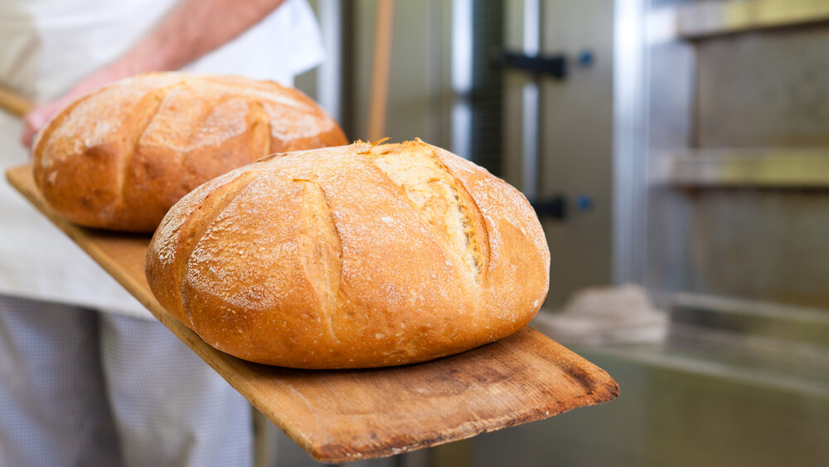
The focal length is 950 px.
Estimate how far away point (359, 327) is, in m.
0.66
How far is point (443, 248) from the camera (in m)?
0.68
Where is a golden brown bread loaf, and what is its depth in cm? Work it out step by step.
Pixel: (351, 256)
Edges: (149, 263), (547, 253)
Apparent size = sqrt((547 - 149)^2 + (263 - 253)^2) = 398 px
Actual size ≈ 28.0 cm
Distance from the camera = focal length * actual size / apparent size = 950 * 28.0 / 398 = 66.8 cm
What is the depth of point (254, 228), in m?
0.67
